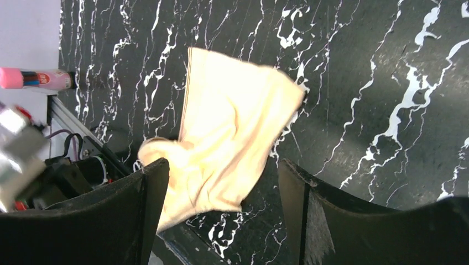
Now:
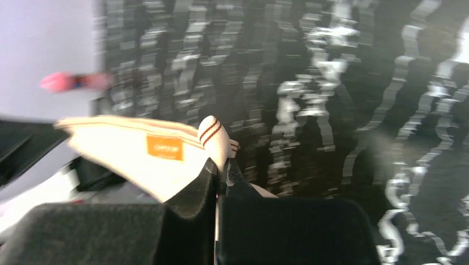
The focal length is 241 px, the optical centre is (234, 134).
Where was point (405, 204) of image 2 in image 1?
hidden
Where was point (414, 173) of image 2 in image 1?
hidden
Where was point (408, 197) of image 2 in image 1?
hidden
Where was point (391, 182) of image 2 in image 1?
hidden
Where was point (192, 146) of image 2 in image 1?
hidden
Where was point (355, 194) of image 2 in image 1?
hidden
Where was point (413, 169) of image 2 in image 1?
hidden
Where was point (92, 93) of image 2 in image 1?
[52, 89]
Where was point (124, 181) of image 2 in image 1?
hidden
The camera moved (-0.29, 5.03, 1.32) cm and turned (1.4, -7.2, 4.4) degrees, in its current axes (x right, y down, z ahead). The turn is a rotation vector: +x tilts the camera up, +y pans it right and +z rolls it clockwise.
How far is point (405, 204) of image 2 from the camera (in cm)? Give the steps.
In image 1: hidden, so can't triangulate
Depth ~ 22.6 cm
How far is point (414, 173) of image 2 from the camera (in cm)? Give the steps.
In image 1: hidden, so can't triangulate
Depth ~ 21.7 cm
